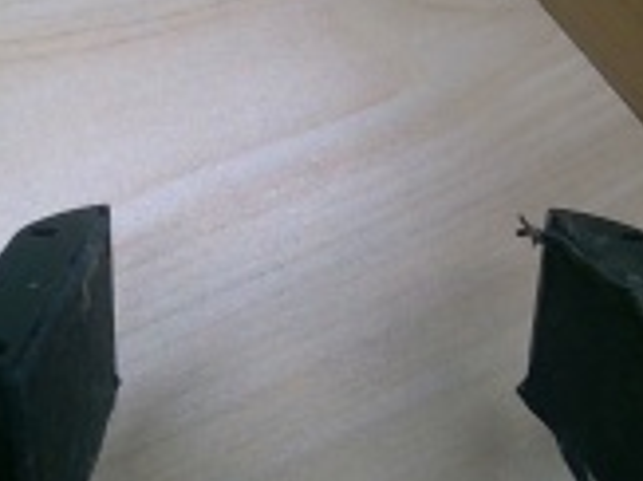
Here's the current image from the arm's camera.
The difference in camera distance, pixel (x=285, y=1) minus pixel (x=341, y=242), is two centimetres.
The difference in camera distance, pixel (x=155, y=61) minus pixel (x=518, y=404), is two centimetres.
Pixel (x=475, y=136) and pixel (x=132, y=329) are six centimetres apart.
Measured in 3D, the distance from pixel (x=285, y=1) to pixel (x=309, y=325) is six centimetres.
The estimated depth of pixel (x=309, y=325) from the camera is twelve centimetres.
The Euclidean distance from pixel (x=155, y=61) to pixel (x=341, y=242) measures four centimetres.
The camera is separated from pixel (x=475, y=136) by fourteen centimetres.
